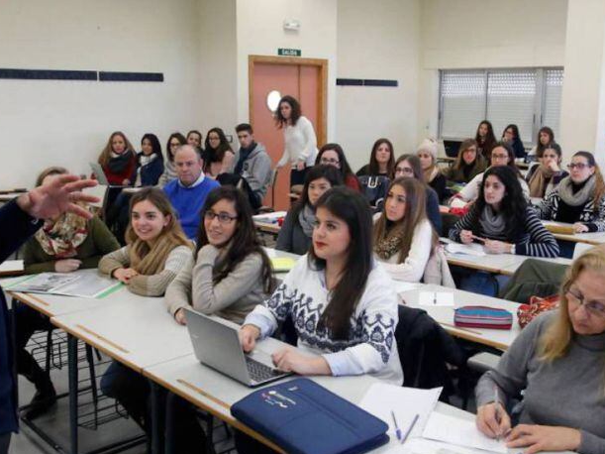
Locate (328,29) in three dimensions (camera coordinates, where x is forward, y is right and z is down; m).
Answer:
(8.80, 0.35, -2.69)

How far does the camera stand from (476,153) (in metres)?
7.48

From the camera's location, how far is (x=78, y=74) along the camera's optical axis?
7288 millimetres

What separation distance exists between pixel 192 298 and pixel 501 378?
1.41 meters

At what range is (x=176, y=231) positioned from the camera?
3528 millimetres

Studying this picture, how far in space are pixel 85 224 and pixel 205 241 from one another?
3.69 ft

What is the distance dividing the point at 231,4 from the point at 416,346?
6.23m

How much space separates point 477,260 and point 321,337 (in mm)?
2050

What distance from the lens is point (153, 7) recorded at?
7.83 metres

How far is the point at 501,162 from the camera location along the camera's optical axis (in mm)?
6107

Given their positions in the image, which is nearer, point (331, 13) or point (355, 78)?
point (331, 13)

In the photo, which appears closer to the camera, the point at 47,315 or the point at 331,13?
the point at 47,315

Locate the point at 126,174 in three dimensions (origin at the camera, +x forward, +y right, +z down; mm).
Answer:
(7445, -2044, -604)

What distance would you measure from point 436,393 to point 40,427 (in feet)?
7.60

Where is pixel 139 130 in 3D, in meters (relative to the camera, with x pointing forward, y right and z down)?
(7.91, -2.01, -1.19)

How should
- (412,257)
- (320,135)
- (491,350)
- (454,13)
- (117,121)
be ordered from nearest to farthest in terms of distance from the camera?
(491,350) < (412,257) < (117,121) < (320,135) < (454,13)

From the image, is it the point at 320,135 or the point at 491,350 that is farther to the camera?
the point at 320,135

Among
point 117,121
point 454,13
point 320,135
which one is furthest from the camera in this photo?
point 454,13

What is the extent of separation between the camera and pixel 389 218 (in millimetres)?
3862

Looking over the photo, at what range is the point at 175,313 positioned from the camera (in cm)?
292

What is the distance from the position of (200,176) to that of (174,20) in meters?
3.89

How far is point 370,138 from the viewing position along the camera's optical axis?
10.8 meters

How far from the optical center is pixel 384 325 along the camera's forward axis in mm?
2300
